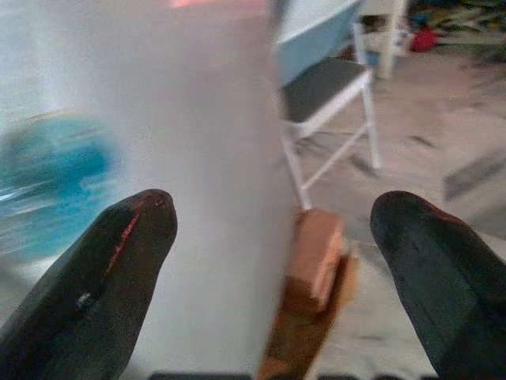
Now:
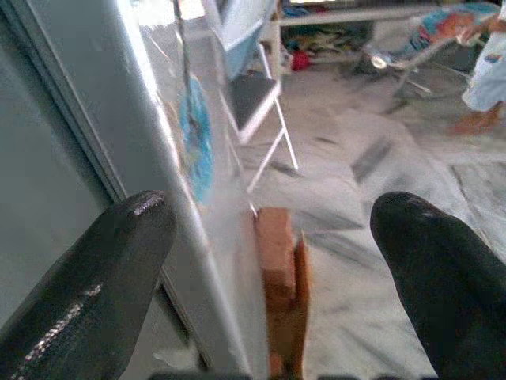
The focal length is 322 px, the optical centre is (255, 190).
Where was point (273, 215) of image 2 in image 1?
[321, 220]
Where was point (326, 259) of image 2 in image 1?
[375, 279]
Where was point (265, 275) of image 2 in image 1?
[290, 281]
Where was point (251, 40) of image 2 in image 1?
[346, 17]
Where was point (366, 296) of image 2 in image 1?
[408, 335]
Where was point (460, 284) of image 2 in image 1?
on the gripper
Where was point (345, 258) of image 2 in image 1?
hidden
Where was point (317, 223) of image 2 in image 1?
hidden
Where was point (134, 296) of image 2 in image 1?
on the gripper
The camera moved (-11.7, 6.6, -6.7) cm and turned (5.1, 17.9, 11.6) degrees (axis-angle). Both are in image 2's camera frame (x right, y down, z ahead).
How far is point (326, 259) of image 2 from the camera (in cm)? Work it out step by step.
Same point in image 1: (375, 279)
Lens distortion: small
With the camera's turn undone = (375, 279) rotated by (-5.1, -17.9, -11.6) degrees = (289, 288)
Shift in x = 289 - 326 = -37 px
Pixels from centre = 289 - 255 = 34 px
Depth = (focal length · move right - pixels from centre · move ahead) / shift = (322 · (-11.7) - 34 · (-6.7)) / (-37) = (-3767.4 - (-227.8)) / (-37) = -3539.6 / (-37) = 95.7 cm
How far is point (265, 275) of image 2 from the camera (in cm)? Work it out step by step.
Same point in image 1: (290, 281)
Lens distortion: small
With the camera's turn undone = (290, 281) rotated by (-5.1, -17.9, -11.6) degrees = (210, 315)
Shift in x = 210 - 265 = -55 px
Pixels from centre = 210 - 255 = -45 px
Depth = (focal length · move right - pixels from centre · move ahead) / shift = (322 · (-11.7) - (-45) · (-6.7)) / (-55) = (-3767.4 - 301.5) / (-55) = -4068.9 / (-55) = 74.0 cm
